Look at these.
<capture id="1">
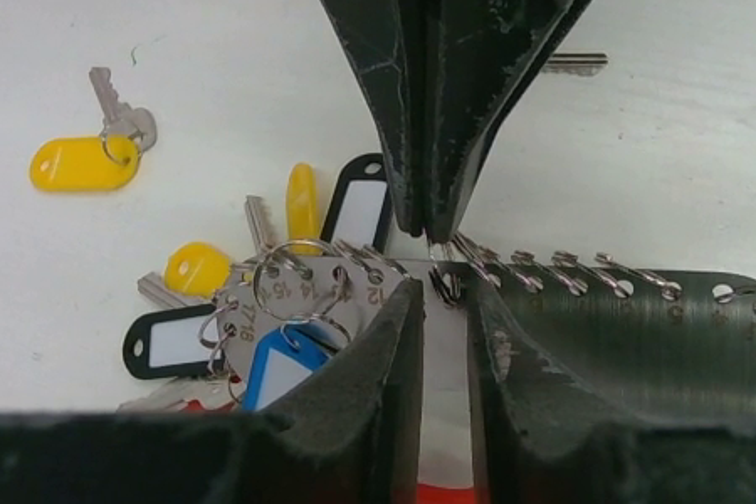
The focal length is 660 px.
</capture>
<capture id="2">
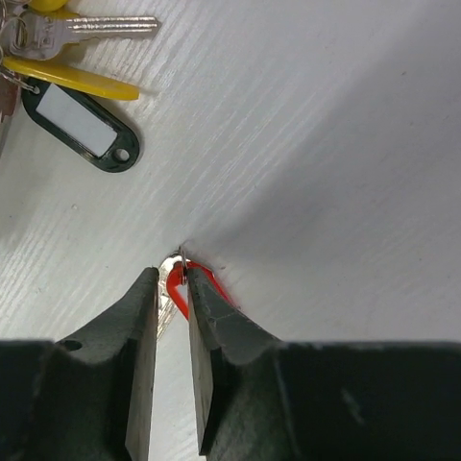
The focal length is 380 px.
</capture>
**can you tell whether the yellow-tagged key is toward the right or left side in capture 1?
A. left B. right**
A

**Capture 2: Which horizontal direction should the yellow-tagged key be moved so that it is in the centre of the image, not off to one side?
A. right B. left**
A

